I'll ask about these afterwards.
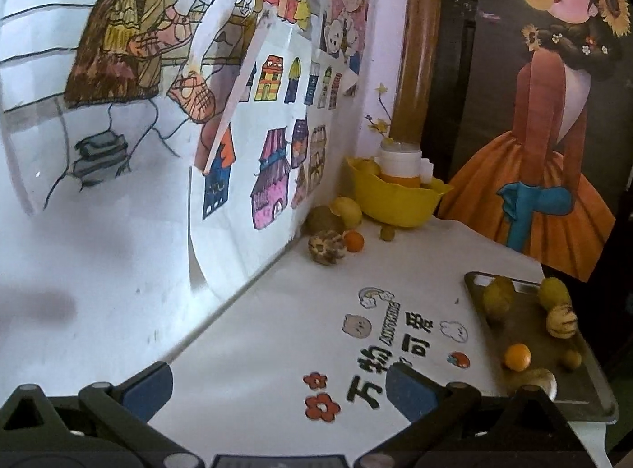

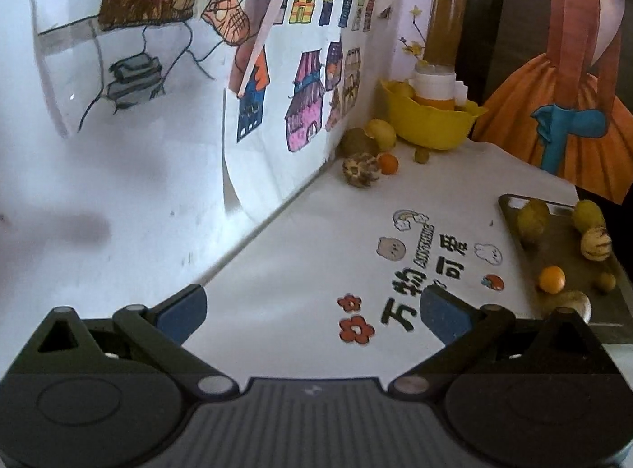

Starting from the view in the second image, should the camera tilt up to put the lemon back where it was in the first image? Yes
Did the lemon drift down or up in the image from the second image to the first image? Down
